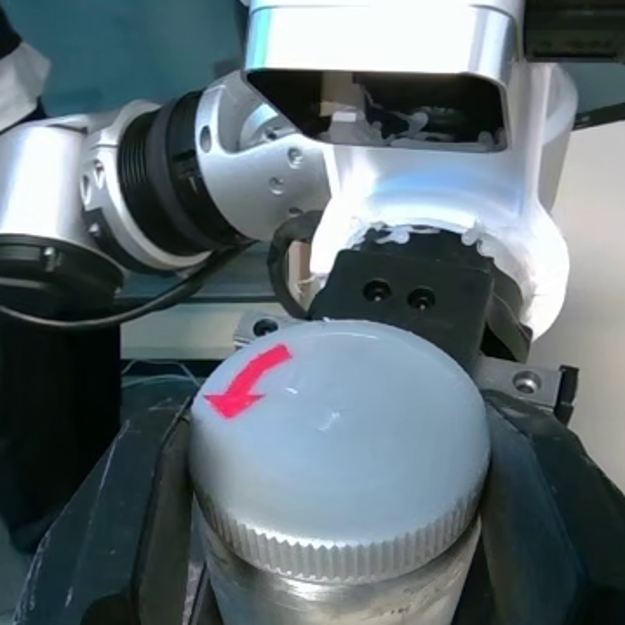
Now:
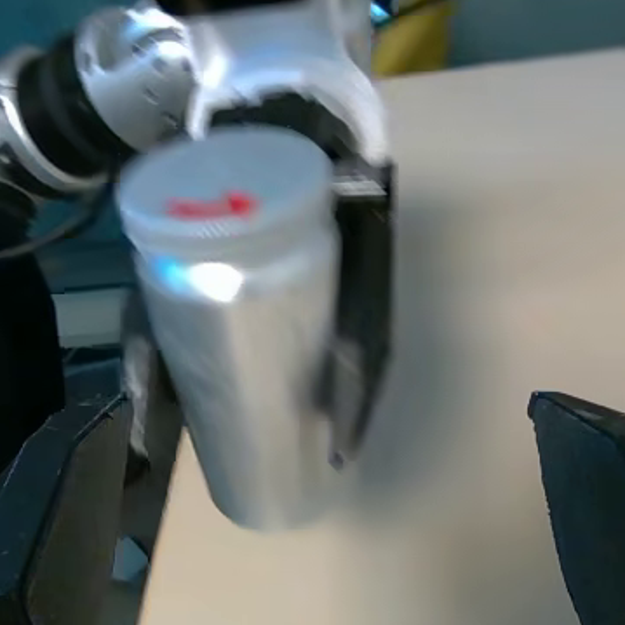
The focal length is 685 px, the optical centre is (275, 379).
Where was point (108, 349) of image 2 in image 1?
[168, 364]
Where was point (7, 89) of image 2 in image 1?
[109, 148]
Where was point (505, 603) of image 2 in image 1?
out of view
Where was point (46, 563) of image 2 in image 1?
on the gripper
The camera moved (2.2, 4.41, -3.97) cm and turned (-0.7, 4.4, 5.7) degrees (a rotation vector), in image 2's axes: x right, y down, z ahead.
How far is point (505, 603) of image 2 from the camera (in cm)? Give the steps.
Same point in image 1: out of view, so can't triangulate
Depth: about 29.3 cm
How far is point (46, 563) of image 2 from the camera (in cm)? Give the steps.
Same point in image 1: it moves with the camera, so can't triangulate
Depth: about 8.4 cm
